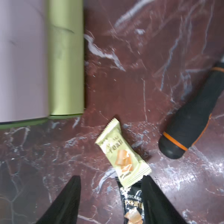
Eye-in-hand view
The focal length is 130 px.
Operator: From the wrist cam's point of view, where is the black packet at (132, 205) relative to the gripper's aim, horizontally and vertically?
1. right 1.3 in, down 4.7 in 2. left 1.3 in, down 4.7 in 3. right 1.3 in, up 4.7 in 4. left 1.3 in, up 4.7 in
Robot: 1
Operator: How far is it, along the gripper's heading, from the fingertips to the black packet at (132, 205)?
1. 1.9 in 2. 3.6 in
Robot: 1
